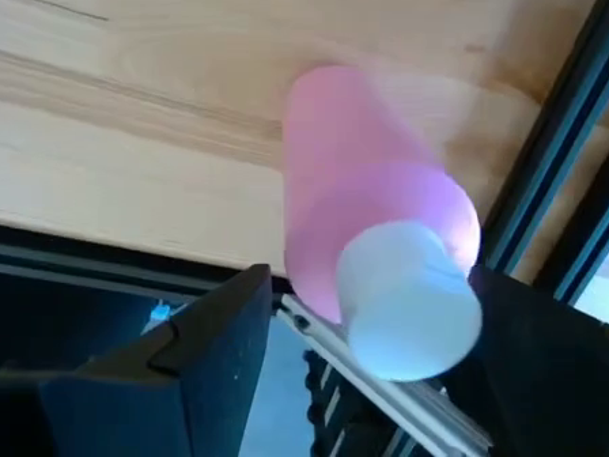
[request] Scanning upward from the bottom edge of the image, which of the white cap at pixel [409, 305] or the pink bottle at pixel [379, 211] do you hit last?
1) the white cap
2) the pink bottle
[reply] 2
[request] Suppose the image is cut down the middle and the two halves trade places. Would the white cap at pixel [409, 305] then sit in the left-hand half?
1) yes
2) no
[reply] 1
